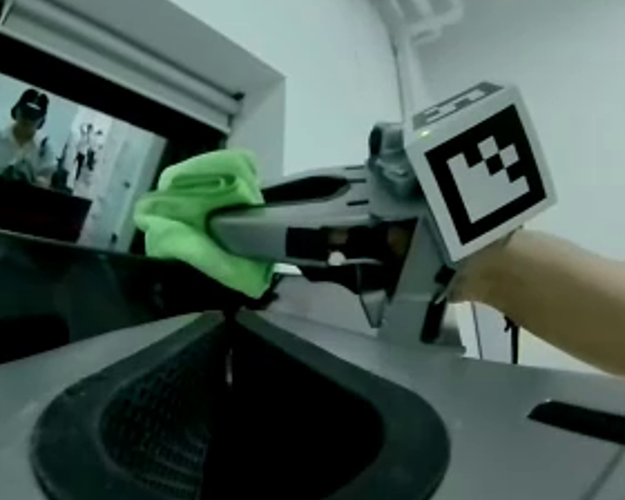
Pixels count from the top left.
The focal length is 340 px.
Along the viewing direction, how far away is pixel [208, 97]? approx. 87.0 centimetres
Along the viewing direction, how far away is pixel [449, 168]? approx. 15.3 centimetres
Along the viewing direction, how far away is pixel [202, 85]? approx. 83.8 centimetres
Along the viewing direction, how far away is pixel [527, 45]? approx. 168.8 centimetres
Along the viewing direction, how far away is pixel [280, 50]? approx. 87.2 centimetres
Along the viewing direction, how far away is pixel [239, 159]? approx. 20.7 centimetres
